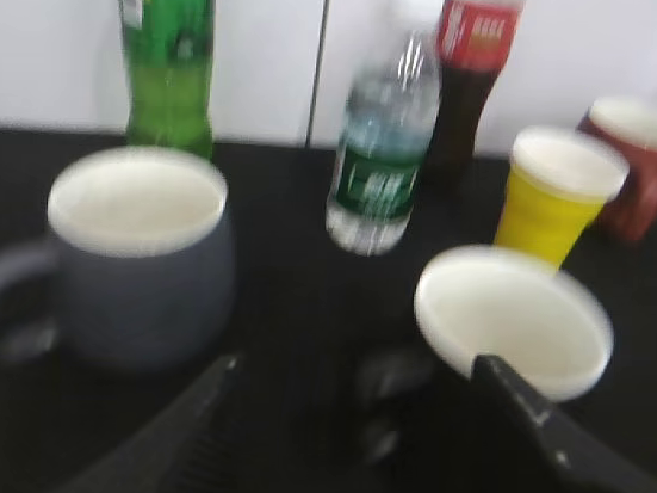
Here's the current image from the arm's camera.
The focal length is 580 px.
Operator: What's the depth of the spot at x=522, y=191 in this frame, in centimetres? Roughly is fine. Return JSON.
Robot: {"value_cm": 38}
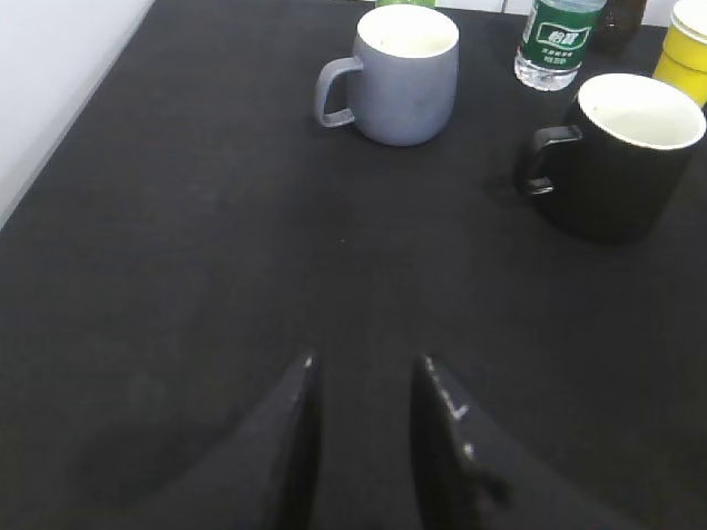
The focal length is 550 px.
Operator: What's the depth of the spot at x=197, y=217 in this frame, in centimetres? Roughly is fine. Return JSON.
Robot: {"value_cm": 38}
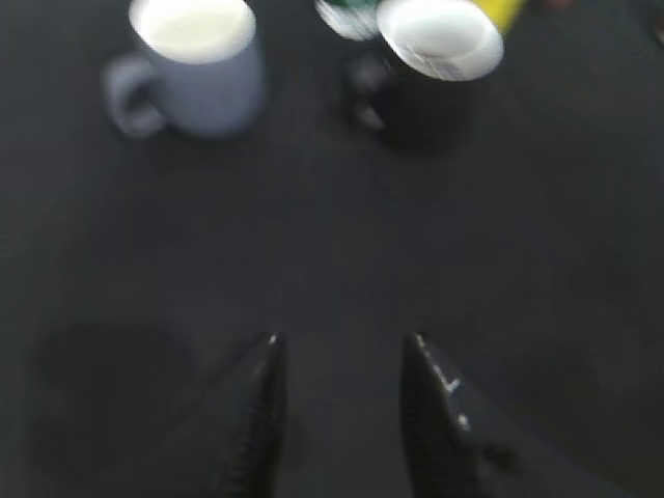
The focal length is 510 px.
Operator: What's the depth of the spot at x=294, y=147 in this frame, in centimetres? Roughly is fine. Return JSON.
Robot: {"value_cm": 39}
